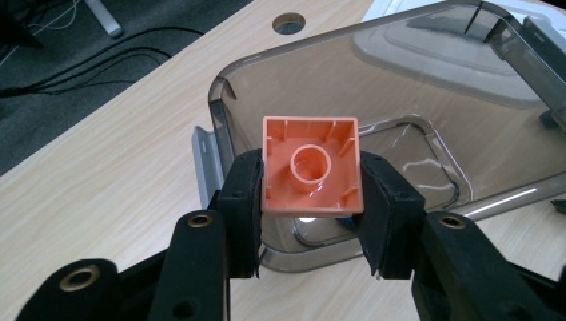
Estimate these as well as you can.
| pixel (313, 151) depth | 4.0 inches. |
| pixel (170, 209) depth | 12.5 inches. |
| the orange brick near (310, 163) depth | 4.4 inches. |
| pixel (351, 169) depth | 4.0 inches. |
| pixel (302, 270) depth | 6.1 inches. |
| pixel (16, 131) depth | 48.4 inches. |
